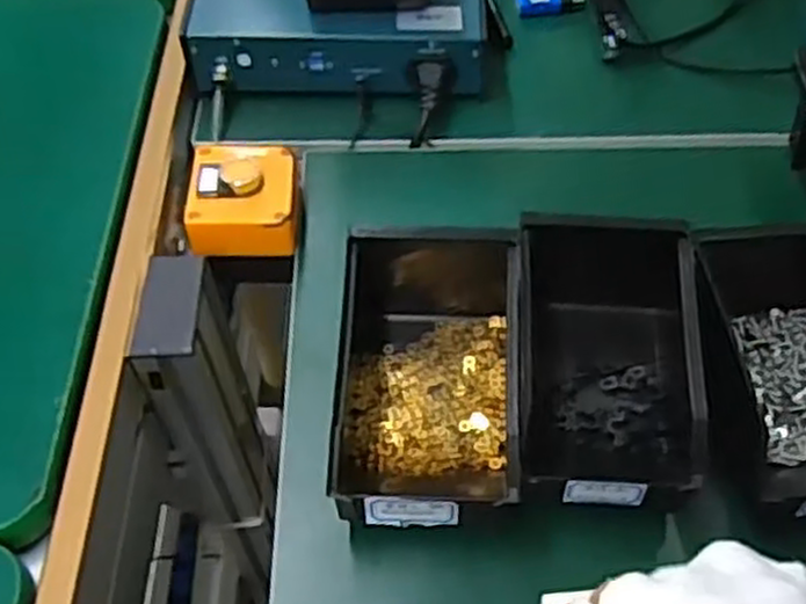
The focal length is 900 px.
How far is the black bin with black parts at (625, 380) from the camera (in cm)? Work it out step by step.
Edge pixels: (612, 222), (612, 507)
Real span ~ 17.3 cm
Span in pixels = 507 - 222 = 285 px
Distance from the camera = focal length * real span / span in pixels = 900 * 17.3 / 285 = 54.6 cm
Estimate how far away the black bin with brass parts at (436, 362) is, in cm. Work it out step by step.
Edge pixels: (421, 234), (419, 527)
Real span ~ 17.6 cm
Span in pixels = sqrt((421 - 419)**2 + (527 - 234)**2) = 293 px
Distance from the camera = focal length * real span / span in pixels = 900 * 17.6 / 293 = 54.1 cm
